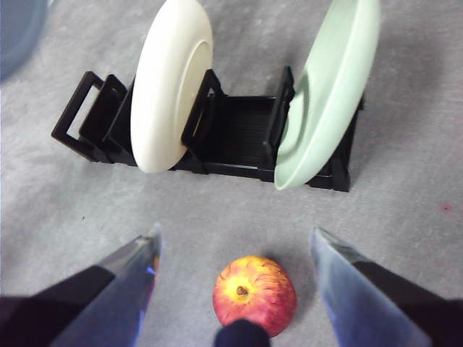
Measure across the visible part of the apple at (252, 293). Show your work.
Actual size ≈ 7.3 cm
Opposite edges: (215, 284), (296, 304)
Size in the image = sqrt((296 - 215)^2 + (304 - 284)^2) = 83 px
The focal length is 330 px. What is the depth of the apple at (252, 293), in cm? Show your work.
Depth = focal length * actual size / size in the image = 330 * 7.3 / 83 = 29.0 cm
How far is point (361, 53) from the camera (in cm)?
21.3
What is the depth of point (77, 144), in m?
0.48
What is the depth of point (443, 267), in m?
0.28
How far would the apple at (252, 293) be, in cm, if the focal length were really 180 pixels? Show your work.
Depth = focal length * actual size / size in the image = 180 * 7.3 / 83 = 15.8 cm
